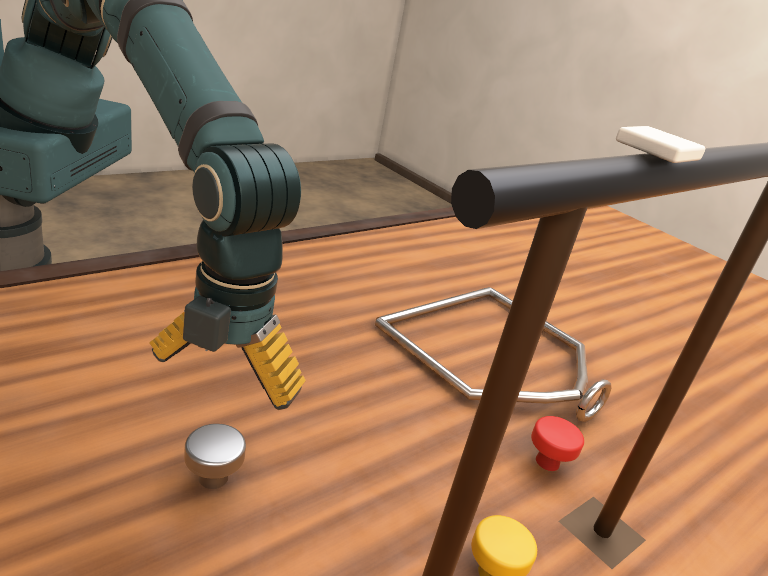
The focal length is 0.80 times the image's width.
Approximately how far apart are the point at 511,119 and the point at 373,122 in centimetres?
114.5

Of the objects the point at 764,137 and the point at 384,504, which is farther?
the point at 764,137

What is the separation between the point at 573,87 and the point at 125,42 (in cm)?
302.2

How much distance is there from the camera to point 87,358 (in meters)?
0.774

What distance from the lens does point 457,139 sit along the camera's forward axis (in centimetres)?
386.6

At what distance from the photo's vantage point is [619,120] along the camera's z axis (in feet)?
9.955

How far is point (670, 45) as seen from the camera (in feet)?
9.143

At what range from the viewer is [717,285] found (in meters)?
0.533

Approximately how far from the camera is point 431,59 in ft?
12.834

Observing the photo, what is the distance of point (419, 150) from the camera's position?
163.09 inches

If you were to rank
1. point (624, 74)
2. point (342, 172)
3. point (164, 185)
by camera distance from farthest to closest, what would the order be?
point (342, 172) > point (164, 185) > point (624, 74)

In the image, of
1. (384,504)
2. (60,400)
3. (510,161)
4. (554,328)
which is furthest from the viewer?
(510,161)

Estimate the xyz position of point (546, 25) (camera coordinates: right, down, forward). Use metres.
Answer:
(0.853, -1.379, 3.247)

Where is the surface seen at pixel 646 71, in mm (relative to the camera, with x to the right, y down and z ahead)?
(1227, -1012, 2890)

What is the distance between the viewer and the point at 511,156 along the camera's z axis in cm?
357.2

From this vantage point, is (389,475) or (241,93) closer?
(389,475)

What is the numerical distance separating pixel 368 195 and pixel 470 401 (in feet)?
9.978

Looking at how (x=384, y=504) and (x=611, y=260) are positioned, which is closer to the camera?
(x=384, y=504)

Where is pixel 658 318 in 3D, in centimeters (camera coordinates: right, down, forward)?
(51.9, 5.8, 116.8)

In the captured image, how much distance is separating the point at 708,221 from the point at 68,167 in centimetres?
267.6

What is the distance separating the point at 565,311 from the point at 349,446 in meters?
0.563

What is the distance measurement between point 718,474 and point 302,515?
21.50 inches

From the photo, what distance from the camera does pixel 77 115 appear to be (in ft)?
3.225
